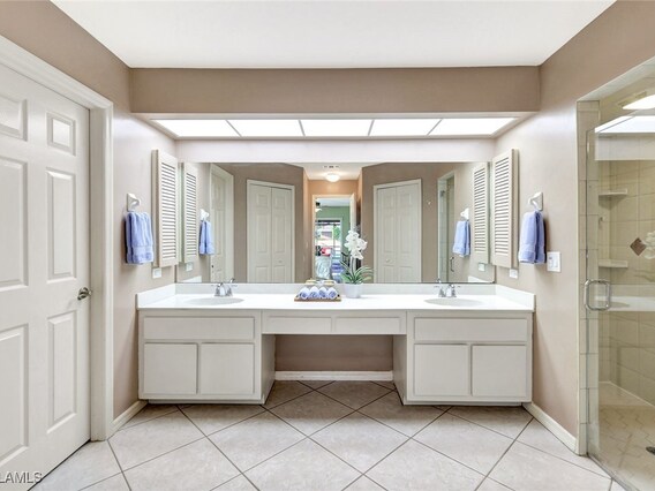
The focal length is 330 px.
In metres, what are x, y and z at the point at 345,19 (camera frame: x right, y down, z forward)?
(0.10, -1.21, 1.74)

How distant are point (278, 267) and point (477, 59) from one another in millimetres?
2147

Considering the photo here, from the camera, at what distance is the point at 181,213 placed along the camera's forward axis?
2.82 metres

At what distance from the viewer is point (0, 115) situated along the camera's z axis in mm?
1459

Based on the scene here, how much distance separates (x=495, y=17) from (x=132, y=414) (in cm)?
330

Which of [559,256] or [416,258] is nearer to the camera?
[559,256]

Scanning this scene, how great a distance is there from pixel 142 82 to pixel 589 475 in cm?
358

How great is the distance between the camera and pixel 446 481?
5.47 ft

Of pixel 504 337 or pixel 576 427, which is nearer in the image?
pixel 576 427

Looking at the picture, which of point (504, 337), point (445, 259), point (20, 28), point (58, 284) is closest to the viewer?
point (20, 28)

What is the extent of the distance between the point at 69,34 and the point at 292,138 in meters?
1.54

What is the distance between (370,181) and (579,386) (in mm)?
1995

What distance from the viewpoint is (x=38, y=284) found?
5.44 feet

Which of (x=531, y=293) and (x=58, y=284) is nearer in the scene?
(x=58, y=284)

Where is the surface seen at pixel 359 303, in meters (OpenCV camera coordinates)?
(0.24, 0.44, 2.50)

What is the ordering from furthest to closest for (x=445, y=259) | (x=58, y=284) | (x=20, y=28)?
1. (x=445, y=259)
2. (x=58, y=284)
3. (x=20, y=28)

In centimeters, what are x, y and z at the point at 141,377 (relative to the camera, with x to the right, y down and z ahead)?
(-131, 93, 233)

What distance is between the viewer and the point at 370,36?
1.89 meters

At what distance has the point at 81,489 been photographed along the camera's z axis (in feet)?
5.34

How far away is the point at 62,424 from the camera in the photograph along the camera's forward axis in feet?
5.95

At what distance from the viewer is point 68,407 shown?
186 cm

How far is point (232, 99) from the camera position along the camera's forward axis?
228cm

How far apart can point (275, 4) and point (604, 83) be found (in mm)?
1729
